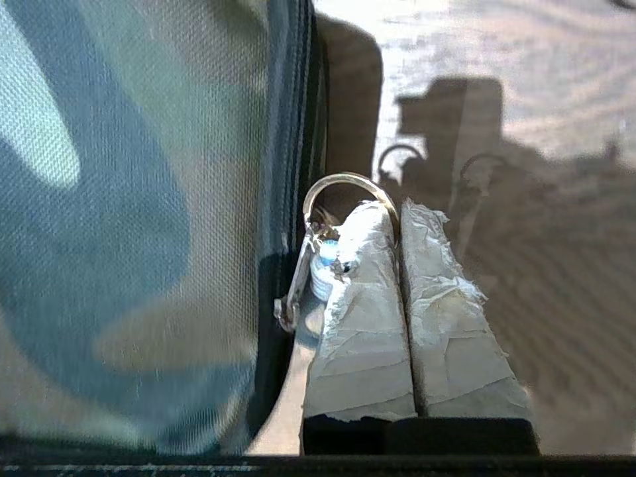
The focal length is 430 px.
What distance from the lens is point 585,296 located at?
0.31 meters

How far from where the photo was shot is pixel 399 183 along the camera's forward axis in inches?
12.22

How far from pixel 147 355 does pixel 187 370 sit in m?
0.01

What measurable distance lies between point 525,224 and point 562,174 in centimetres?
4.4

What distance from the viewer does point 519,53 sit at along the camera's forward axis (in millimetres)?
281

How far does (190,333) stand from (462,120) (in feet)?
0.77

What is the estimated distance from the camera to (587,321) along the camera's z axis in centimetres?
31.6

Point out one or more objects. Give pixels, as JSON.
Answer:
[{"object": "metal zipper ring", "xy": [348, 179]}]

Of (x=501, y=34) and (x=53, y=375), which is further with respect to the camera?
(x=501, y=34)

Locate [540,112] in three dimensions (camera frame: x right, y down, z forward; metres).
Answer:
(0.157, -0.089, 0.288)

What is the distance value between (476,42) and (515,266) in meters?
0.16

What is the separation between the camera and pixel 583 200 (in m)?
0.30

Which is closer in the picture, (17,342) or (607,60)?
(17,342)

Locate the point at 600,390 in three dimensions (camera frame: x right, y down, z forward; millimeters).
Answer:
(232, 125, 328)

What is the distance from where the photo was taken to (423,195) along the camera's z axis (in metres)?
0.31

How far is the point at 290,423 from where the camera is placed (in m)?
0.34

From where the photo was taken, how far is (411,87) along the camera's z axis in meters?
0.29
